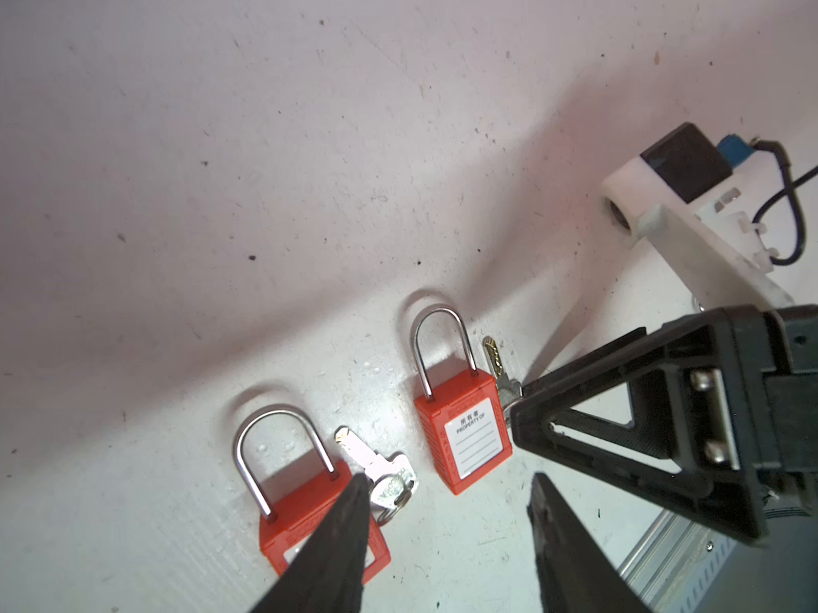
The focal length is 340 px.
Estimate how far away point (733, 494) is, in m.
0.107
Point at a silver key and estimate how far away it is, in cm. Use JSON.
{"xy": [392, 473], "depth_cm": 17.2}
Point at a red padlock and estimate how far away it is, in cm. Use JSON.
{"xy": [461, 414], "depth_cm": 16.5}
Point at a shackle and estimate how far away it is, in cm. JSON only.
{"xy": [277, 409], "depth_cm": 13.4}
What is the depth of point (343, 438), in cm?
15.9
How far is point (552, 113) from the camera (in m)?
0.199
